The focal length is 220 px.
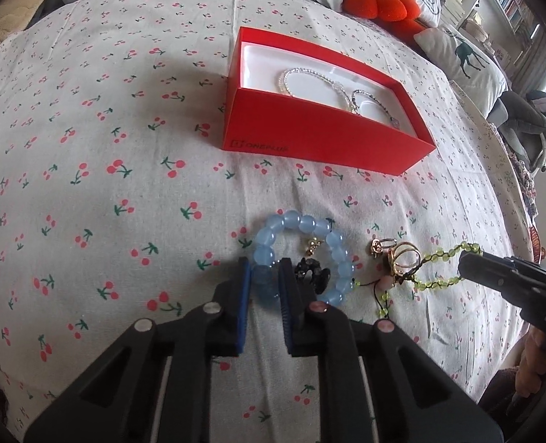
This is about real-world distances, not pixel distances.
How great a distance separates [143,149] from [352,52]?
1.206 ft

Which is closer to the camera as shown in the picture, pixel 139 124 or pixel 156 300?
pixel 156 300

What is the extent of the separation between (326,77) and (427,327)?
23.0cm

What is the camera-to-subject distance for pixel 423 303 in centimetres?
14.8

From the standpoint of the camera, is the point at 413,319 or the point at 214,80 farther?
the point at 214,80

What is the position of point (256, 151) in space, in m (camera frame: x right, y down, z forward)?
(-0.012, -0.049, 0.153)

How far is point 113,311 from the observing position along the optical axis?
0.09 m

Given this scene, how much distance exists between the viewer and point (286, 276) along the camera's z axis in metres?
0.10

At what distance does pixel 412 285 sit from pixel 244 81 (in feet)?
0.66

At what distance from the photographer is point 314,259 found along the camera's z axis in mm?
139

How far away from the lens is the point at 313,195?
15.7cm

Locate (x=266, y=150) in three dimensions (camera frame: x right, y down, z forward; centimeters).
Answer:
(-0.5, -5.0, 15.2)

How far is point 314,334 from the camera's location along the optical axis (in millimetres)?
72

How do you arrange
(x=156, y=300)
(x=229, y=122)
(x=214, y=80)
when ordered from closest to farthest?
(x=156, y=300)
(x=229, y=122)
(x=214, y=80)

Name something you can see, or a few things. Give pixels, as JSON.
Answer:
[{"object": "bookshelf", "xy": [509, 2]}]

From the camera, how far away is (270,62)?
5.74 inches

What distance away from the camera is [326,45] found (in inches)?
9.89

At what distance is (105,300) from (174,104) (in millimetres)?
145
